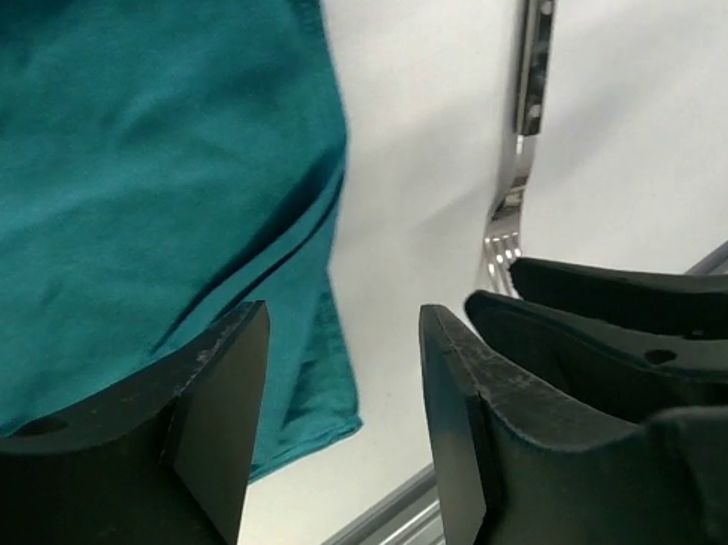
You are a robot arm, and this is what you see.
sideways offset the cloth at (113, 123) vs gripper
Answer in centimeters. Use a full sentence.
The left-right offset of the cloth at (113, 123) with respect to the end effector is 7.6 centimeters left.
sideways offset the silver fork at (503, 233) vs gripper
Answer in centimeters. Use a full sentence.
The left-right offset of the silver fork at (503, 233) with respect to the end effector is 8.1 centimeters right.
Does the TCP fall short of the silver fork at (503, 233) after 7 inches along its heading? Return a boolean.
False
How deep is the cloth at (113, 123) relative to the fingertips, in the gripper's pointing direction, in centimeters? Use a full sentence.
For the fingertips to be even with the cloth at (113, 123), the arm must advance 7.1 centimeters.
